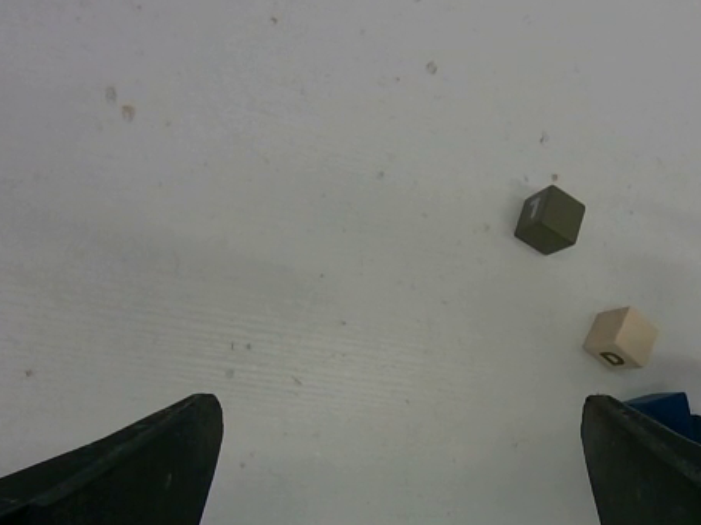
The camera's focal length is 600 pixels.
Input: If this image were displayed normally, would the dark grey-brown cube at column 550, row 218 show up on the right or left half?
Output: right
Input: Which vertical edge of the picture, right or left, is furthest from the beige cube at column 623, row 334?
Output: left
